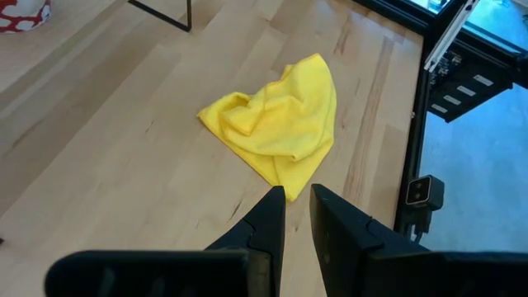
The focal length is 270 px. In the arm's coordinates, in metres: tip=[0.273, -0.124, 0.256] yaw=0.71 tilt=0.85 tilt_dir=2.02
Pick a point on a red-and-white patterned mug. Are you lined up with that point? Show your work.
Red-and-white patterned mug: pixel (25, 13)
Spot straight below the gripper: (214, 256)
Offset right in the image ≈ -0.206 m
Offset up in the image ≈ 0.186 m
Image right, in the arm's axes = (cos(yaw), sin(yaw)) = (cos(0.71), sin(0.71)) = (0.758, 0.652)
Image up, in the arm's axes = (-sin(yaw), cos(yaw)) = (-0.652, 0.758)
Move = offset right * image right + offset up * image up = -0.206 * (0.758, 0.652) + 0.186 * (-0.652, 0.758) = (-0.277, 0.007) m
Goal = tip + move = (0.273, -0.124) + (-0.277, 0.007) = (-0.004, -0.117) m
Length of the move = sqrt((-0.277)^2 + 0.007^2) = 0.277 m
Lined up (within 0.02 m)? 0.277 >= 0.02, so no
